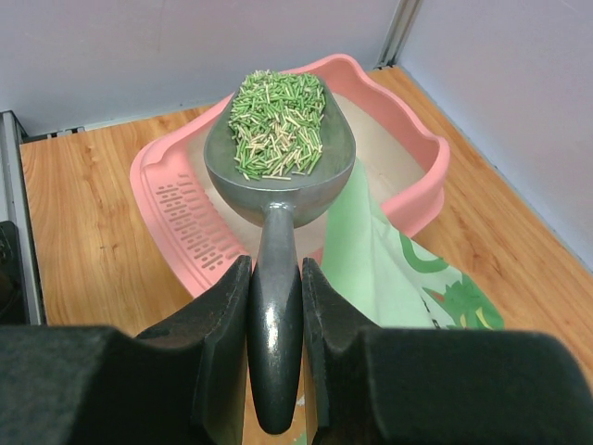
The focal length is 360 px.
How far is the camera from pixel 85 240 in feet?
1.50

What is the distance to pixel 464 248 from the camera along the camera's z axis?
1.761 feet

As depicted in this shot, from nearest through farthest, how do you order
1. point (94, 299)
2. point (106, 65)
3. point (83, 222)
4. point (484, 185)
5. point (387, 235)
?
point (387, 235), point (94, 299), point (83, 222), point (106, 65), point (484, 185)

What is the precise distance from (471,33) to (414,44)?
14.0 cm

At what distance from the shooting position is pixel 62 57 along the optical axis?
1.716 feet

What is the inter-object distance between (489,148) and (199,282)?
0.58 meters

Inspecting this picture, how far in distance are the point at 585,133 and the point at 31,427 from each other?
677 millimetres

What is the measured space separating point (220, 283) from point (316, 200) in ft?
0.24

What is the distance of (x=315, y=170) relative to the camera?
0.22 m

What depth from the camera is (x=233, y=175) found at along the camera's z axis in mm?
199

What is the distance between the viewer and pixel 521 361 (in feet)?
0.11

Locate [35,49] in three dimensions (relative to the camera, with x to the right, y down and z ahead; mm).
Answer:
(-362, -239, 501)

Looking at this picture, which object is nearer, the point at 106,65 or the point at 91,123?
the point at 106,65

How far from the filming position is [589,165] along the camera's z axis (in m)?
0.53

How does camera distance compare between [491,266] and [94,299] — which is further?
[491,266]

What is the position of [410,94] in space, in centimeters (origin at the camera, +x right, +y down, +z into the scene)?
(23.6, -25.6, 72.8)

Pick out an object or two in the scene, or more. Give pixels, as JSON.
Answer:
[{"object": "grey metal scoop", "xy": [278, 185]}]

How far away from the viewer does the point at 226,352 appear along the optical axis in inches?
3.29
